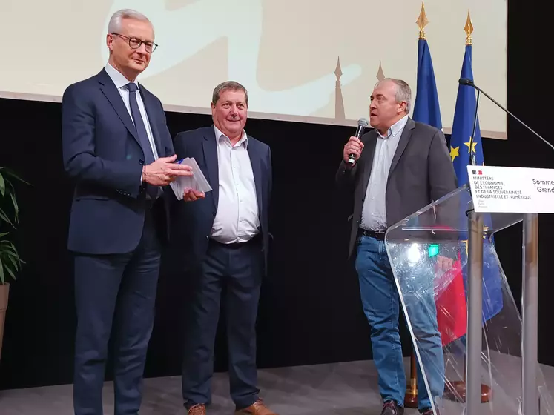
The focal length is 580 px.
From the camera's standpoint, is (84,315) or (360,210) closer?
(84,315)

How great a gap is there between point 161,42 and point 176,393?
1909mm

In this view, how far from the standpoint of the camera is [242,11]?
3291 millimetres

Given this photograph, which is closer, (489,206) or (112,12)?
(489,206)

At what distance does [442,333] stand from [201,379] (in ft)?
4.22

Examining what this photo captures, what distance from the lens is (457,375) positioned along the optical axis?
181cm

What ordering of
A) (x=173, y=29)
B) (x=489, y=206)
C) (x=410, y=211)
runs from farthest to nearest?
(x=173, y=29), (x=410, y=211), (x=489, y=206)

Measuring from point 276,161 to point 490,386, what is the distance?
2.28m

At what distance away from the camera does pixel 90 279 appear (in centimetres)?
209

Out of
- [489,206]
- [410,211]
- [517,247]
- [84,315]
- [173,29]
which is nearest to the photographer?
[489,206]

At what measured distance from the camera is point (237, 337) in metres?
2.77

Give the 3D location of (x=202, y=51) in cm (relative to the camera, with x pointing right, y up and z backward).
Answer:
(-41, 86, -320)

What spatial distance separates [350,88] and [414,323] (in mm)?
2086

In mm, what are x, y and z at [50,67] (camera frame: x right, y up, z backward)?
(-1136, 700, -2900)

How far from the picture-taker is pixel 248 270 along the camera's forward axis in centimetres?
276

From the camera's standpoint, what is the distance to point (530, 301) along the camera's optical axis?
64.9 inches

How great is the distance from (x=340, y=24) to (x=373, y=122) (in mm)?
1028

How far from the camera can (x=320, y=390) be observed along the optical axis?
3.32 meters

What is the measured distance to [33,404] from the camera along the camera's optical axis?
116 inches

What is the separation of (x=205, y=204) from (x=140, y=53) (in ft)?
2.48

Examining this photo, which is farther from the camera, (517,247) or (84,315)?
(517,247)

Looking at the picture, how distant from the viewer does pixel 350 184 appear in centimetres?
288

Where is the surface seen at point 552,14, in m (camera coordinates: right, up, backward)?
(1.96, 1.38, -4.12)
